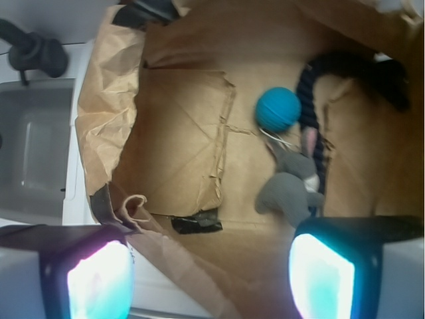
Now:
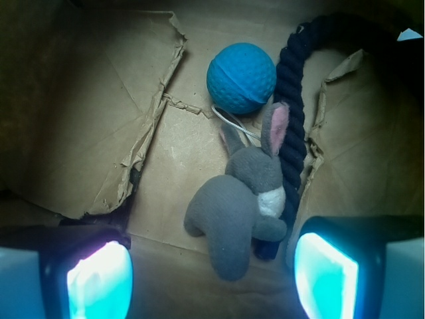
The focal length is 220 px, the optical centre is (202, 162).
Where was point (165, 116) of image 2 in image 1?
[227, 139]
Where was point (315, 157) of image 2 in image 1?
[331, 151]
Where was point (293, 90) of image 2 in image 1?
[309, 109]
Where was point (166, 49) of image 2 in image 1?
[220, 93]
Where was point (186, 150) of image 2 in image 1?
[246, 159]
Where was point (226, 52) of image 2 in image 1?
[269, 96]
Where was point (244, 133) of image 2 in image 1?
[283, 143]
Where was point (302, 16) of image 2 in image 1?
[307, 55]
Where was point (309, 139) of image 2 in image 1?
[324, 139]
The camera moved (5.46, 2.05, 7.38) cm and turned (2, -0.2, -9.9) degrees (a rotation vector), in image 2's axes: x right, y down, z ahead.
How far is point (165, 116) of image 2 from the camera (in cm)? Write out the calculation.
Match in image 1: (227, 139)
Lens distortion: small
With the camera's turn undone = (227, 139) rotated by (-2, 0.2, 9.9) degrees = (231, 151)
Disparity in x = 231 - 165 = 66 px
Pixels from centre = 231 - 202 = 29 px
Depth = (focal length × move right - pixels from centre × move ahead) / disparity = (220 × 5.46 - 29 × 7.38) / 66 = (1201.2 - 214.02) / 66 = 987.18 / 66 = 15.0 cm
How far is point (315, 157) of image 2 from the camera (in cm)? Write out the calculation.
Match in image 1: (331, 151)
Lens distortion: small
With the camera's turn undone = (331, 151) rotated by (-2, 0.2, 9.9) degrees = (331, 181)
Disparity in y = 181 - 157 = 24 px
Pixels from centre = 181 - 162 = 19 px
Depth = (focal length × move down - pixels from centre × move ahead) / disparity = (220 × 2.05 - 19 × 7.38) / 24 = (451 - 140.22) / 24 = 310.78 / 24 = 12.9 cm
